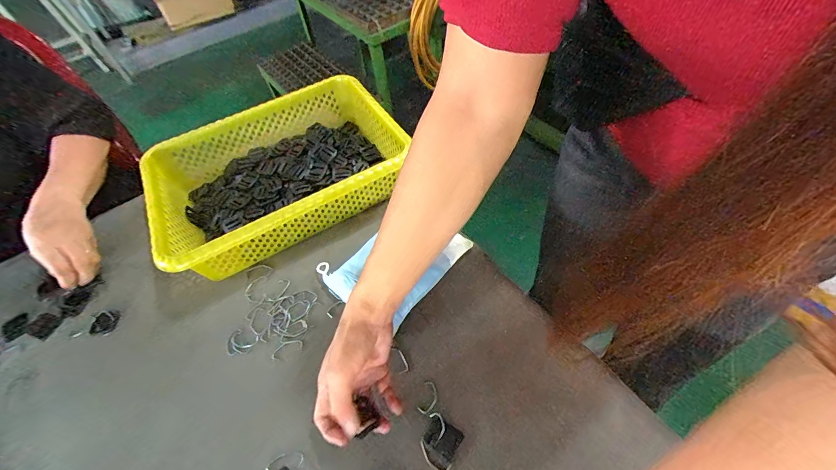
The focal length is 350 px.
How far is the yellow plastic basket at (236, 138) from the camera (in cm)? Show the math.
Edge pixels: (148, 236), (410, 136)
Actual size: about 42.3 cm
Apparent size = sqrt((410 - 148)^2 + (236 - 136)^2) = 280 px
Distance = focal length * actual size / apparent size = 350 * 42.3 / 280 = 52.9 cm
